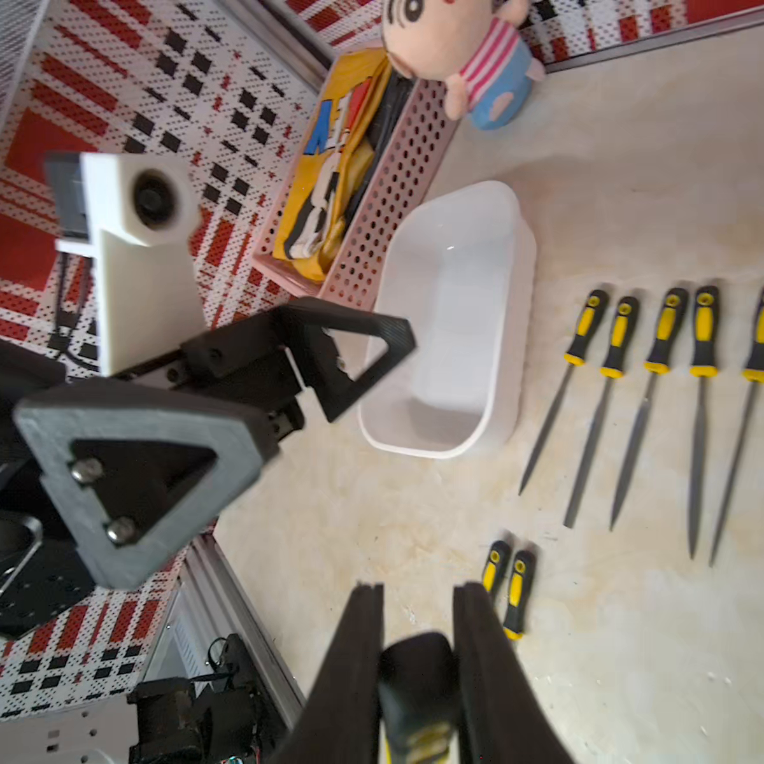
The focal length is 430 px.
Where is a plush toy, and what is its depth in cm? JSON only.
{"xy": [456, 43], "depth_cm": 42.1}
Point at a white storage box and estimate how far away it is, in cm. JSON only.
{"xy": [438, 409], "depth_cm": 45.5}
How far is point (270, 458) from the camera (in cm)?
12.6
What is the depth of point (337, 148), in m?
0.551
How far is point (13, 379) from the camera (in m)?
0.191
